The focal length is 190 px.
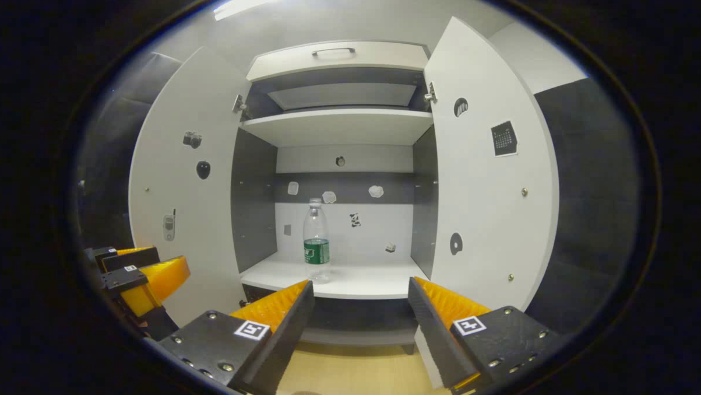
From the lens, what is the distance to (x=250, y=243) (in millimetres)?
472

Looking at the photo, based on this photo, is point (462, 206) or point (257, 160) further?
point (257, 160)

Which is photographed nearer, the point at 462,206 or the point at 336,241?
the point at 462,206

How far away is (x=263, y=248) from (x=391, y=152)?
57.7 cm

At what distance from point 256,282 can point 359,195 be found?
448mm

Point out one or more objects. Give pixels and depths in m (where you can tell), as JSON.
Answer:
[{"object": "black square calendar-like sticker", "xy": [504, 138], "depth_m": 0.149}, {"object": "clear plastic bottle", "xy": [317, 241]}]

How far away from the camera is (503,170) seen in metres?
0.16

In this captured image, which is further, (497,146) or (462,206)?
(462,206)

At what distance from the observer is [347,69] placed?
0.38 m

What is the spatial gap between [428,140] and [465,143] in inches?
9.27

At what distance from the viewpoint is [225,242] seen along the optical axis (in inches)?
13.48

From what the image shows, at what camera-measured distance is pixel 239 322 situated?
62 millimetres

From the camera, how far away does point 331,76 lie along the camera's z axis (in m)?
0.42

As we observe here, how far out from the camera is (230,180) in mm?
376

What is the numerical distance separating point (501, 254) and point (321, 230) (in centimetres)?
39.1

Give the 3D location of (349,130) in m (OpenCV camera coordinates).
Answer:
(-0.004, -0.218, 0.502)

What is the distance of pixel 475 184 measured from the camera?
0.23 metres

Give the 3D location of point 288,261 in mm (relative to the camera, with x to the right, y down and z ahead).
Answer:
(-201, 230, 540)
